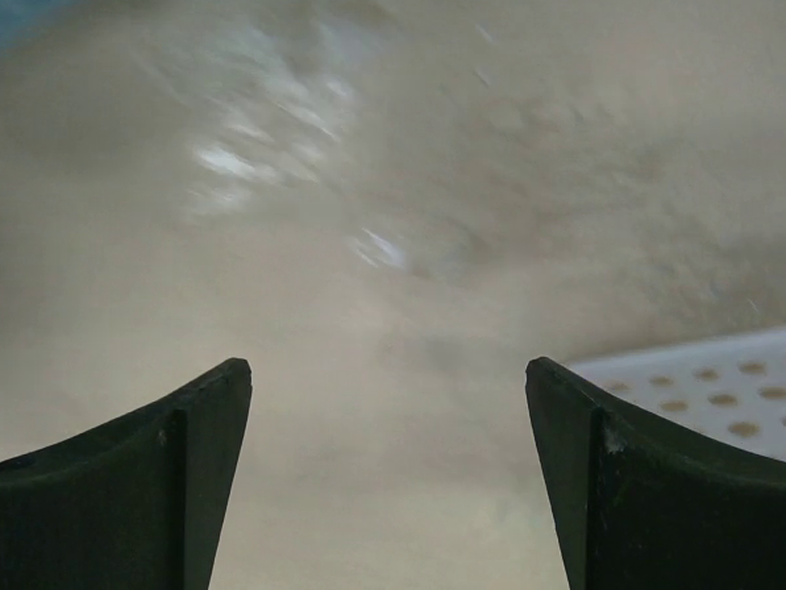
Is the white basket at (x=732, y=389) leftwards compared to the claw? Nope
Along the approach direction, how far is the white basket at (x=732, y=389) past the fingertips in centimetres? 1.9
